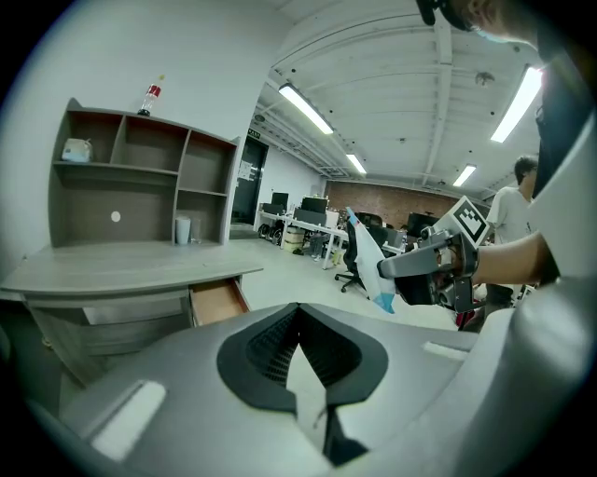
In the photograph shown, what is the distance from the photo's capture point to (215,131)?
622 mm

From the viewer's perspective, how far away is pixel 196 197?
0.67 metres

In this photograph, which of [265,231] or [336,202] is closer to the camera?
[265,231]

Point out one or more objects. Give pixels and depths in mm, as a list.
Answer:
- drawer (217, 302): 484 mm
- packet (371, 261): 178 mm

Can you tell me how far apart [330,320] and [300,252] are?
10.208 ft

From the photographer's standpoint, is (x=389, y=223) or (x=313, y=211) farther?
(x=389, y=223)

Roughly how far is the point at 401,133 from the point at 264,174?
11.206 ft

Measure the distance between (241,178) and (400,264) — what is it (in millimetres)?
3943

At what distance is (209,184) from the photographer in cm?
69.9

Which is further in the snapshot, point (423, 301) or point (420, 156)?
point (420, 156)

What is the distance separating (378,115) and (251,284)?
3.30 m

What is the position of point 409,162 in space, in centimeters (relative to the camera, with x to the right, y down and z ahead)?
(286.9, -187.6, 283.7)

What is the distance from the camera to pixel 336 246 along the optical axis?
3106 millimetres

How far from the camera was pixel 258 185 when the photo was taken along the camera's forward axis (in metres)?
3.72

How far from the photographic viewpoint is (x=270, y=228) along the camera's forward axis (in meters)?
3.79

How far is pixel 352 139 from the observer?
279.1 cm

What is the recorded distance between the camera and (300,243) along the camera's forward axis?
3.40 m

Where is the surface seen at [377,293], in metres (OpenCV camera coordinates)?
(0.108, 0.080, 0.168)
